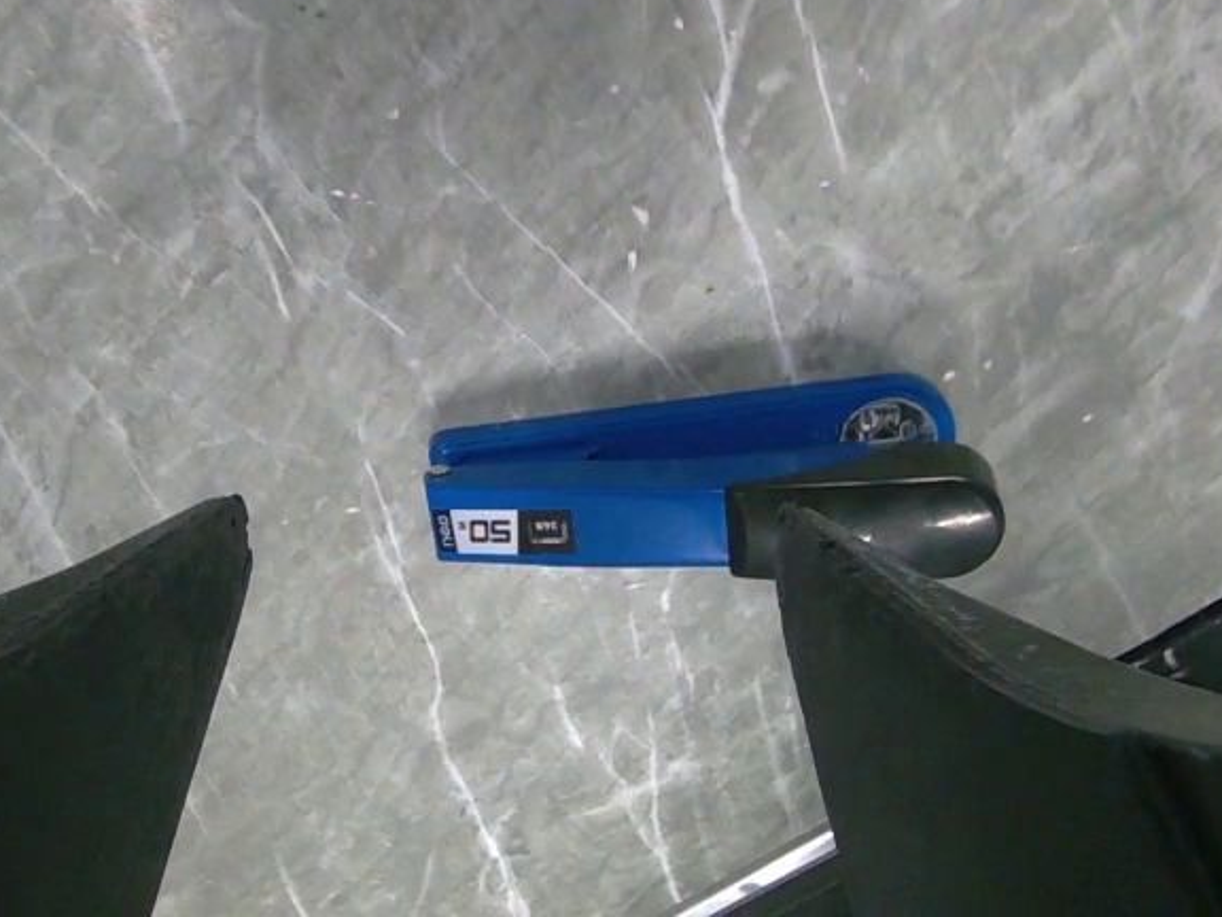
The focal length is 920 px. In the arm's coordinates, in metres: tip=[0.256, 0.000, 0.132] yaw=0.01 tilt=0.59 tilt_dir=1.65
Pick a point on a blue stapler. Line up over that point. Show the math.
Blue stapler: pixel (650, 482)
Where the gripper would land: (545, 349)
Error right in the picture: about 0.030 m
Error up in the picture: about -0.023 m
Picture right, in the arm's axes = (cos(yaw), sin(yaw)) = (cos(0.01), sin(0.01)) = (1.000, 0.010)
Picture up, in the arm's axes = (-sin(yaw), cos(yaw)) = (-0.010, 1.000)
Move = error right * picture right + error up * picture up = 0.030 * (1.000, 0.010) + (-0.023) * (-0.010, 1.000) = (0.030, -0.023) m
Target = tip + move = (0.256, 0.000) + (0.030, -0.023) = (0.286, -0.023) m
Distance to move = sqrt(0.030^2 + (-0.023)^2) = 0.038 m
Already lined up (within 0.02 m)? 0.038 >= 0.02, so no
